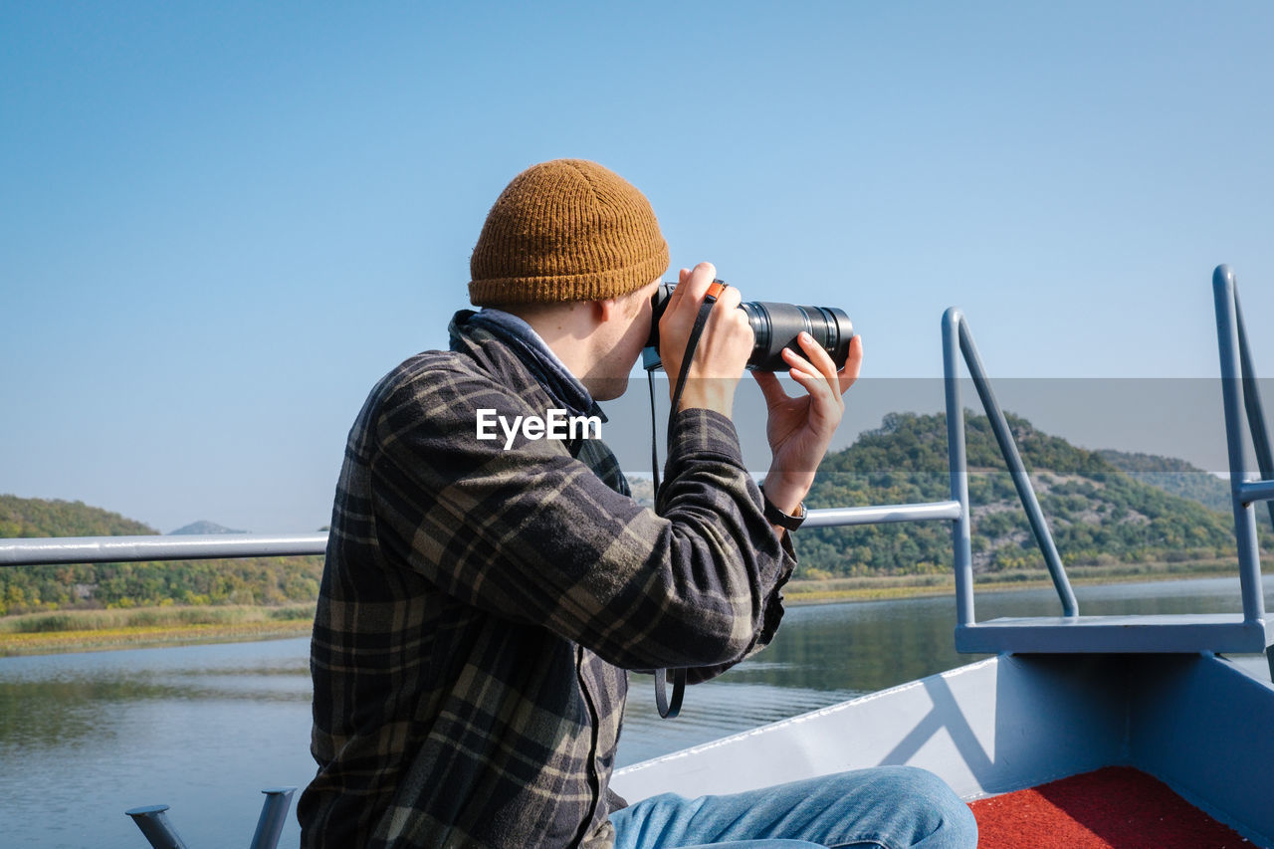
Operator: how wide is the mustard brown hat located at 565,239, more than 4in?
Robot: Yes
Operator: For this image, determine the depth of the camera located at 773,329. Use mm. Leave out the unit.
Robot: 1821
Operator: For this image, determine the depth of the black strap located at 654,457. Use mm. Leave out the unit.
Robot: 1818
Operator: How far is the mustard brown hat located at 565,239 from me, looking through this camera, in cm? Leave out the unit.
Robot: 165.7
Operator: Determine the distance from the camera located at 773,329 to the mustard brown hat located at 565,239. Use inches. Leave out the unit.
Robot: 11.5
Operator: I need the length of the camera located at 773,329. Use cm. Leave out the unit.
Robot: 22.9
